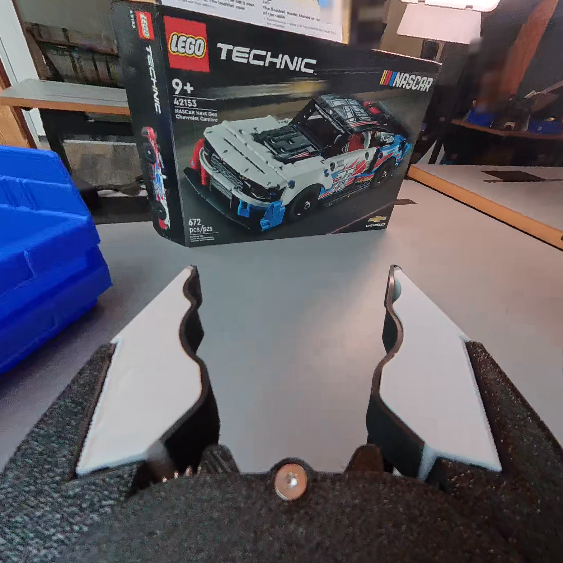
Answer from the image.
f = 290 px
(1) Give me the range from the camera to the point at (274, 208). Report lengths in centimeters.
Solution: The camera is 45.6 centimeters from the point at (274, 208).
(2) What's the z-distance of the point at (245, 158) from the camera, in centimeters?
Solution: 39.7 centimeters from the camera.
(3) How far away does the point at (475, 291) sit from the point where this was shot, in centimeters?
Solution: Approximately 41.9 centimeters.
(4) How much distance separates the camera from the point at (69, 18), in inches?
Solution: Approximately 110.8 inches.
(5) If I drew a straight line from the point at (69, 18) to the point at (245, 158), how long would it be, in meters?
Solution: Close to 3.693 meters.
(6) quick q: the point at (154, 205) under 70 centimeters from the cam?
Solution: yes
